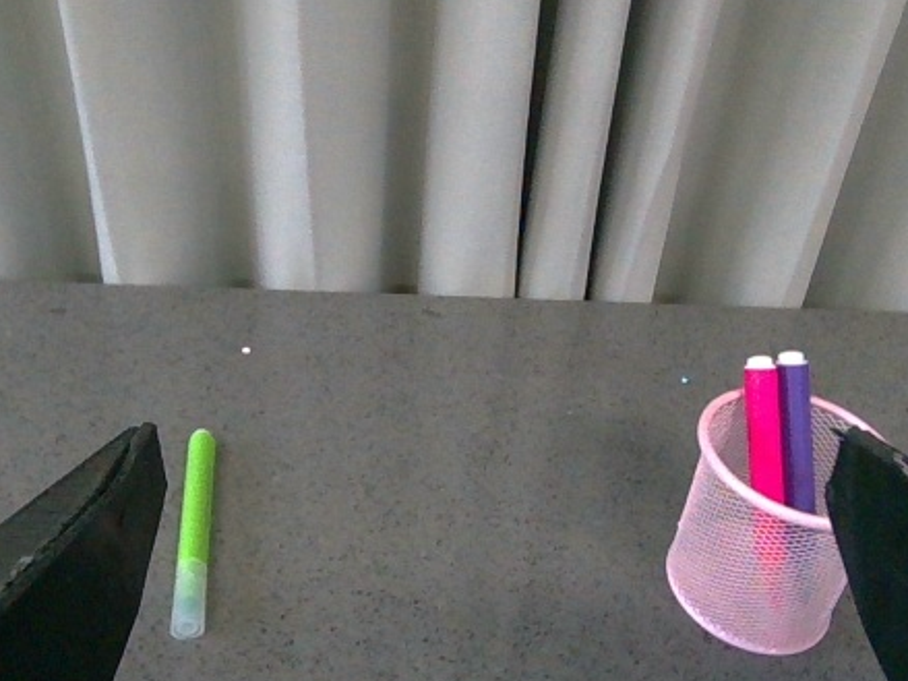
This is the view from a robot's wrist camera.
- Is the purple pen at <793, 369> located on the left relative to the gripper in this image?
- No
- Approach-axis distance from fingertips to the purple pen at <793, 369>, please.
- ~22.4cm
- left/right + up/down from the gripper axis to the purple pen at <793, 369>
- Right: 16.2cm; down: 14.7cm
